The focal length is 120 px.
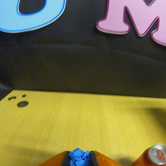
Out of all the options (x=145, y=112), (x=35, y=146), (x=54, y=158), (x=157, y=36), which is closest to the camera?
(x=54, y=158)

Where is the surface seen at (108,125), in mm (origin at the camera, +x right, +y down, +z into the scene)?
(88, 158, 357)

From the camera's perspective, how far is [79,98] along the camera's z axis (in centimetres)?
52.3

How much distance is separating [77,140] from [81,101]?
22.6 centimetres

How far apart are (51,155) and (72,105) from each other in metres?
0.261

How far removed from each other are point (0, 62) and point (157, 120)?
747 mm

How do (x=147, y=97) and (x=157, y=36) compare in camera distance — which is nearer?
(x=157, y=36)

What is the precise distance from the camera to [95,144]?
0.274m

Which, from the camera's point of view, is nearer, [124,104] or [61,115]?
[61,115]

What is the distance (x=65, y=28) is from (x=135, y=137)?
48.0 cm

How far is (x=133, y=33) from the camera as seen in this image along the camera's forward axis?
36.4 cm

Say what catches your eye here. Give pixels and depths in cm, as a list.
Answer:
- desktop (49, 120): 36.5 cm

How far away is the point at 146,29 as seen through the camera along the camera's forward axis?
1.130 feet

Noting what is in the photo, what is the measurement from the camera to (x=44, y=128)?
0.320 m

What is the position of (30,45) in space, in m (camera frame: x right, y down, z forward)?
(-0.200, -0.177, 0.399)

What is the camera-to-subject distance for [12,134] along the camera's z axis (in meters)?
0.274

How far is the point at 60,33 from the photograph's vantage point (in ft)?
1.252

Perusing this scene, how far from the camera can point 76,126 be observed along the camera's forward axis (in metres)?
0.346
